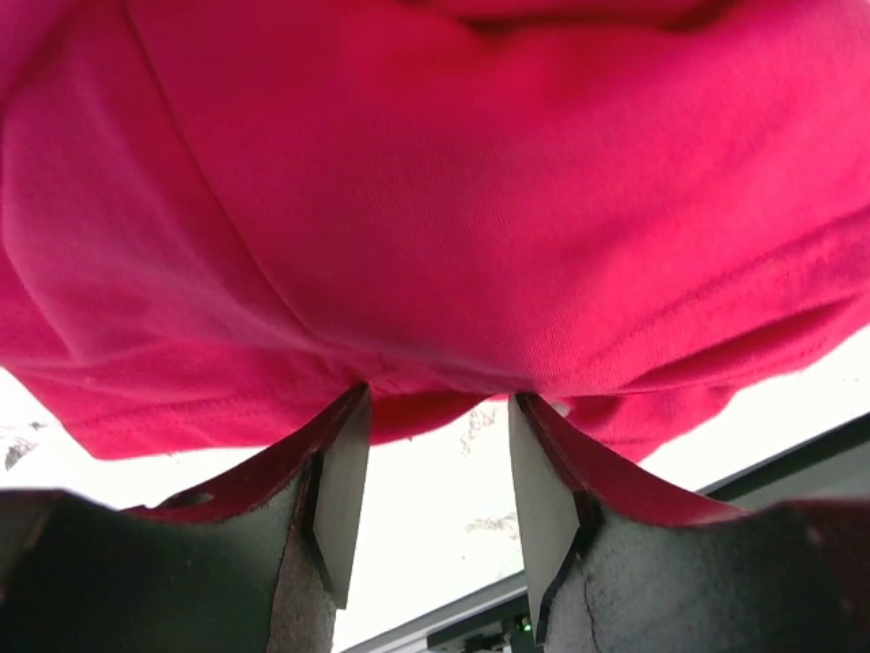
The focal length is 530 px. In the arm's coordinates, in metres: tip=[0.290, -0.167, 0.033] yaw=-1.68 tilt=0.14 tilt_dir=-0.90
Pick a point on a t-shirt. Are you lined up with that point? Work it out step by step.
T-shirt: at (593, 204)
Going straight down, the gripper lands at: (436, 388)
Gap right in the image ≈ 0.027 m
Gap up in the image ≈ 0.067 m
Image right, in the arm's axes = (cos(yaw), sin(yaw)) = (cos(-1.68), sin(-1.68)) = (-0.109, -0.994)
Image up, in the arm's axes = (-sin(yaw), cos(yaw)) = (0.994, -0.109)
Move = gap right × image right + gap up × image up = 0.027 × (-0.109, -0.994) + 0.067 × (0.994, -0.109) = (0.064, -0.034) m
New position = tip + move = (0.290, -0.167) + (0.064, -0.034) = (0.354, -0.201) m
Length of the move = √(0.064² + (-0.034)²) = 0.072 m
Lined up (within 0.02 m)? 0.072 ≥ 0.02, so no
